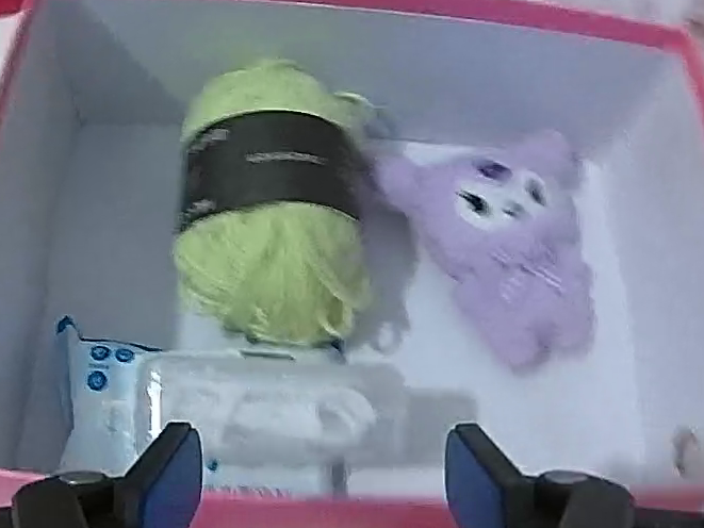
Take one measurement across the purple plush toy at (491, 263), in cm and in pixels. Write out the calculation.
Real size: about 9.8 cm
Endpoints: (474, 154), (508, 365)
Size in the image = sqrt((508 - 474)^2 + (365 - 154)^2) = 214 px
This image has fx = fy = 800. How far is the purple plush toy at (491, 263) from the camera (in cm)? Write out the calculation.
Distance = focal length * real size / size in the image = 800 * 9.8 / 214 = 36.6 cm
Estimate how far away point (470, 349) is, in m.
0.357
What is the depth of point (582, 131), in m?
0.388
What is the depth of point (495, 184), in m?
0.355
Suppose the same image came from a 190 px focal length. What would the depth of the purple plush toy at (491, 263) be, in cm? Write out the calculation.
Distance = focal length * real size / size in the image = 190 * 9.8 / 214 = 8.7 cm
